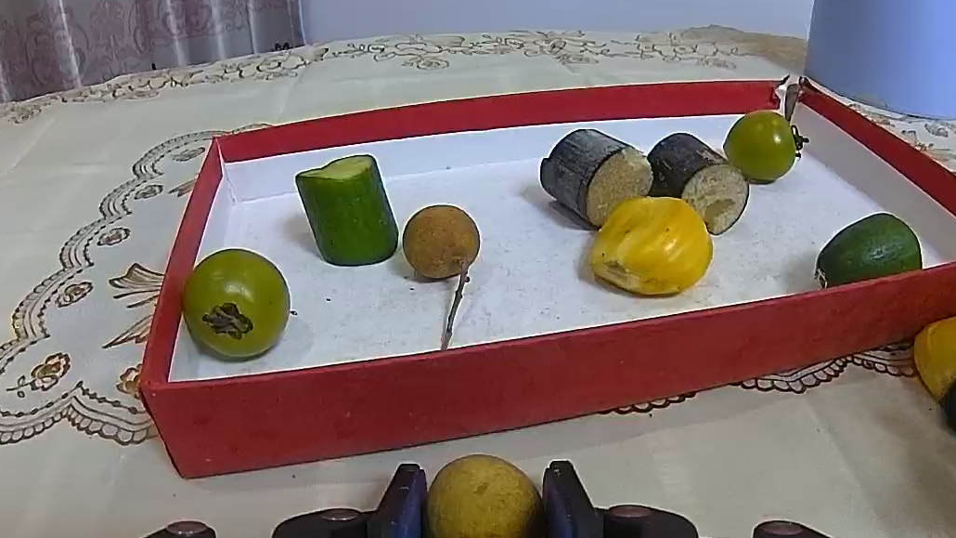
Which is the far one, the red tray or the blue electric kettle? Return JSON.
Answer: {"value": "blue electric kettle"}
need width of the small yellow-brown round fruit at x=442, y=240
Answer in metres. Return JSON.
Answer: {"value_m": 0.027}
I'd like the distance from the camera to the small yellow-brown round fruit at x=442, y=240. Answer in metres. Return JSON.
Answer: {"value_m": 0.241}
